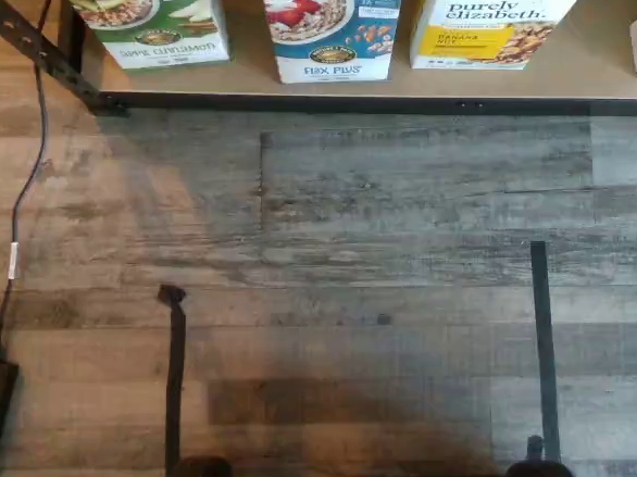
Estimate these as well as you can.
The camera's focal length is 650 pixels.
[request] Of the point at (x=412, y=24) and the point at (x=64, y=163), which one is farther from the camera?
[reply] The point at (x=64, y=163)
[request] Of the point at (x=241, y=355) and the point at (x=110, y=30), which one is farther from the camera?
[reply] The point at (x=241, y=355)
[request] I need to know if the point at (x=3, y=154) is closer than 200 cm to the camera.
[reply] Yep
